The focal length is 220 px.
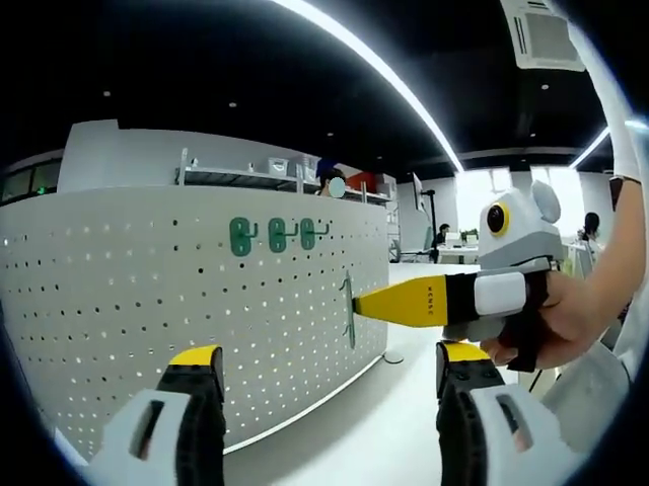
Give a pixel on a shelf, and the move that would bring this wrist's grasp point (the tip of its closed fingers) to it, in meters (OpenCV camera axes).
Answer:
(255, 177), offset (-0.879, -0.898, 2.267)

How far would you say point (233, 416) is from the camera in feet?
0.67

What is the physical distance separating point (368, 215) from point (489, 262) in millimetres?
296

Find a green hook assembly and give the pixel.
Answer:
[350,312]

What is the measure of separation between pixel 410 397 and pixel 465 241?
12.796ft

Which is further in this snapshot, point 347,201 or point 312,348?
point 347,201

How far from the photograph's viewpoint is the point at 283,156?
3.24 meters

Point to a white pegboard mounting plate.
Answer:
(132, 303)

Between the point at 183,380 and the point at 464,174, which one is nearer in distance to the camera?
the point at 183,380

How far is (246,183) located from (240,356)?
2714 mm

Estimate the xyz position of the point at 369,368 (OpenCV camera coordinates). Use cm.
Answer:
(9.7, 28.3, 44.2)

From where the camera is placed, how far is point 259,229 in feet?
0.82

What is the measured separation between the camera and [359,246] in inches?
15.81

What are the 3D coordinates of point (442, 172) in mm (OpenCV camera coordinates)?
(3016, -1984, 4831)

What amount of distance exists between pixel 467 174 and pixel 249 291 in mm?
6122

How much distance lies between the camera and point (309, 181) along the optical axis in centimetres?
293.3

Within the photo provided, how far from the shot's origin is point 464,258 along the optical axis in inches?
136.90

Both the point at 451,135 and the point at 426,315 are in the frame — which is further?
the point at 451,135

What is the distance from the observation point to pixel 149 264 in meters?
0.15

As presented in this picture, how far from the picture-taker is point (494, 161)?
12.829ft
